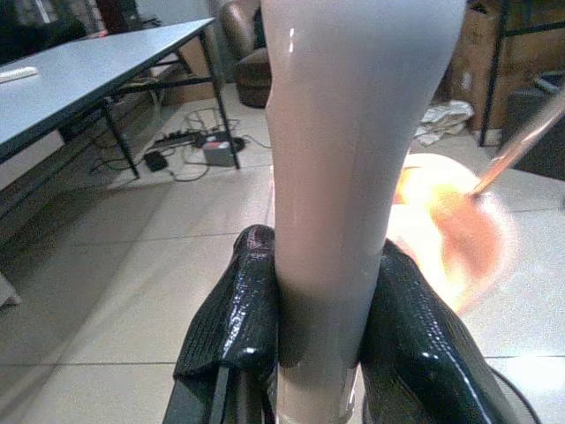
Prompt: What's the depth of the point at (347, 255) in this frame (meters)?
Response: Roughly 0.060 m.

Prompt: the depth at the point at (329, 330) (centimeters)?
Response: Roughly 6.9 cm.

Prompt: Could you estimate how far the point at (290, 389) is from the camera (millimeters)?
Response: Roughly 83 mm.

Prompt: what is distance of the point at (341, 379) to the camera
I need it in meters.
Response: Roughly 0.081 m.

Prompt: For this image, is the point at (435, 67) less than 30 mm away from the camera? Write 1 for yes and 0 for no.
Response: 0

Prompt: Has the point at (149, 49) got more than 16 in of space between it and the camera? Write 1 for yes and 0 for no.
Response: 1

